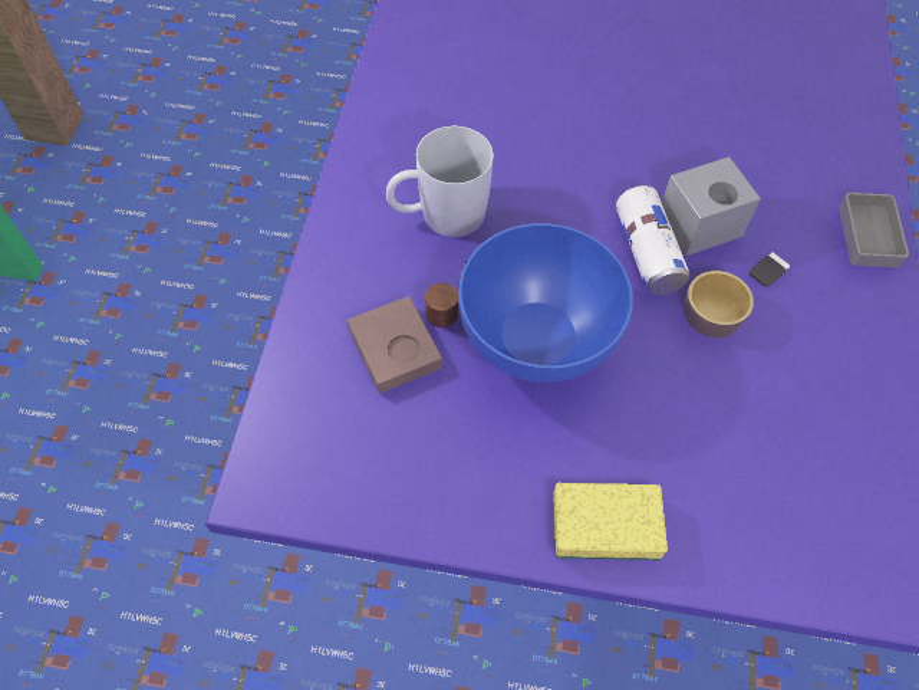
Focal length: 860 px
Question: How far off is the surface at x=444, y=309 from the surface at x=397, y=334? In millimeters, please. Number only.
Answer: 61

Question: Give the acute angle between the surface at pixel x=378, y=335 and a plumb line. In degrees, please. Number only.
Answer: 90

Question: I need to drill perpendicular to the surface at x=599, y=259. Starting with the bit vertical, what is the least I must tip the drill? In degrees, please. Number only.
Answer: 83

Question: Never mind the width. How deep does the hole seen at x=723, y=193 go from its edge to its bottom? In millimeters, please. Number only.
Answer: 23

